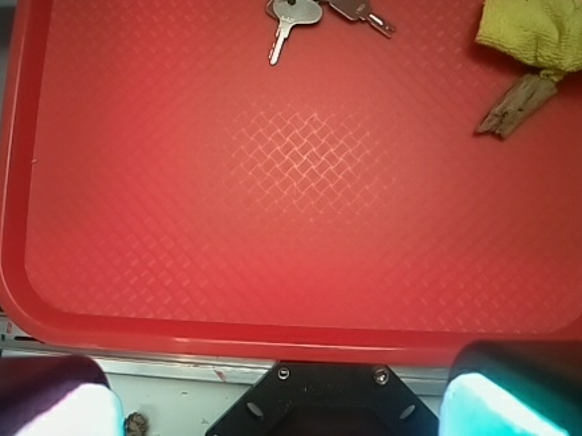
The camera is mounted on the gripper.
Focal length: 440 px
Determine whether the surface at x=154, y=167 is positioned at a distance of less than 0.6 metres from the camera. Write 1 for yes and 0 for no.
1
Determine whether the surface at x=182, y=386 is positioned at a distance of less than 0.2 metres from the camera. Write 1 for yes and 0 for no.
0
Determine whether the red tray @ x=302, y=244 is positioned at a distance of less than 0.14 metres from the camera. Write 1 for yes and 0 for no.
0
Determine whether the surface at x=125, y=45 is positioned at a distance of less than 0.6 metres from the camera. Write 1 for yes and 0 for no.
1
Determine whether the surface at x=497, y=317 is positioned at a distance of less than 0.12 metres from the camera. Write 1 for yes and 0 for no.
0
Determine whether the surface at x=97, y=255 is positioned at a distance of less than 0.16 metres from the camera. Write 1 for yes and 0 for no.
0
